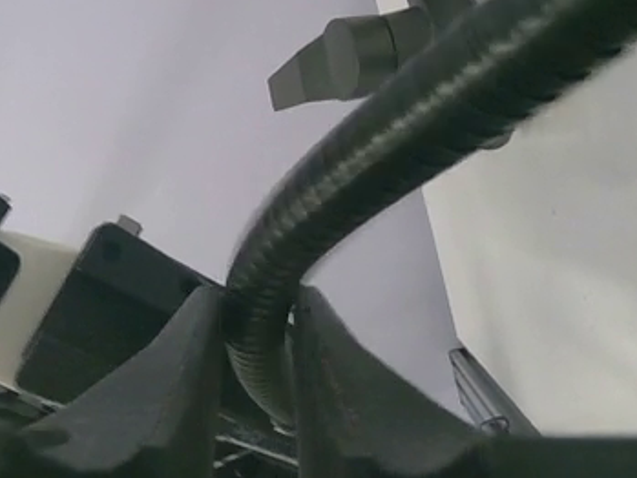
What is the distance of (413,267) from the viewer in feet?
3.095

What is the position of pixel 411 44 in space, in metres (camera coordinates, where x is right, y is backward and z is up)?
(0.055, -0.426, 0.116)

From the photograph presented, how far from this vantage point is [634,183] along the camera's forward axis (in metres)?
0.295

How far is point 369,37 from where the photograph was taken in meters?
0.424

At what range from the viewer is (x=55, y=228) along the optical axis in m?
0.914

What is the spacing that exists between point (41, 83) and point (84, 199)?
16.2 cm

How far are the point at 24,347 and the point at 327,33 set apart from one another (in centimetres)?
28.2

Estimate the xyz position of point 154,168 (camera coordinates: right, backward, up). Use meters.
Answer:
(-0.215, -0.912, 0.092)

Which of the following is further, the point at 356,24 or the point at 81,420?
the point at 356,24

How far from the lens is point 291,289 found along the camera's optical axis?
0.410ft

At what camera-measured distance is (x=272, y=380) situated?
0.465 feet

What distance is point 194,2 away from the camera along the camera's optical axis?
2.926ft

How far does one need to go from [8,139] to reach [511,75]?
93.2 cm

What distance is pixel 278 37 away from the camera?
901 millimetres

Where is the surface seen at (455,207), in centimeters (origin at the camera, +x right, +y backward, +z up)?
(13.1, -70.1, 3.2)

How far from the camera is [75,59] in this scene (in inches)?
35.13

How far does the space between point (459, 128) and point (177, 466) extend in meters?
0.050

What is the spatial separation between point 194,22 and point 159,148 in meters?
0.167

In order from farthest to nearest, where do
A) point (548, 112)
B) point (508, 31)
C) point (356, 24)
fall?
point (356, 24) > point (548, 112) > point (508, 31)

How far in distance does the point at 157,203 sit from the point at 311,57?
500 mm

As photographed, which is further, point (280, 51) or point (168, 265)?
point (280, 51)

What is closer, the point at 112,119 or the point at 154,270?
the point at 154,270

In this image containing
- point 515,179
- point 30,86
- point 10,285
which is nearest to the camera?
point 10,285
